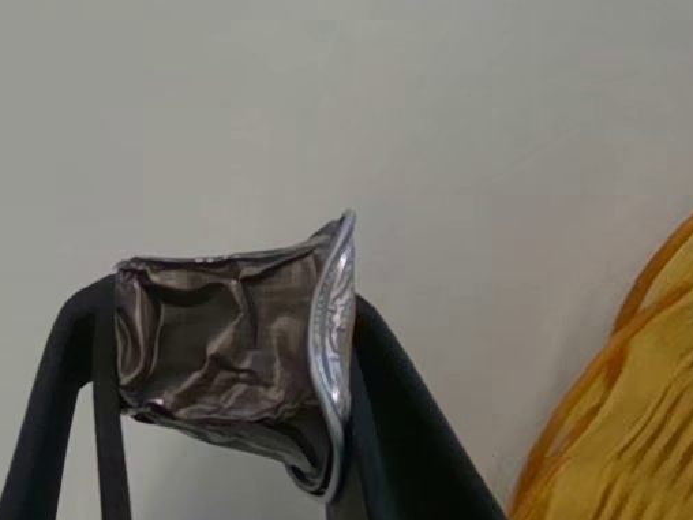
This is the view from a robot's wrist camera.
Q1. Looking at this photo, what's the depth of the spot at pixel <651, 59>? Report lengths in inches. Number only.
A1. 9.3

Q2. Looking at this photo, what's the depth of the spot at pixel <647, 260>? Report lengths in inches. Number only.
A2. 8.9

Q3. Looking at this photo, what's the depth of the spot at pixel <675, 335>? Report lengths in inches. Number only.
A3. 7.5

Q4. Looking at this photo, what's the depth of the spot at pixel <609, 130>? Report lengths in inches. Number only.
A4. 9.2

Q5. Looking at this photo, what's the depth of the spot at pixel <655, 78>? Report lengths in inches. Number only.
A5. 9.3

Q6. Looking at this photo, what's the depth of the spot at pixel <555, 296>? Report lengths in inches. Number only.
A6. 8.8

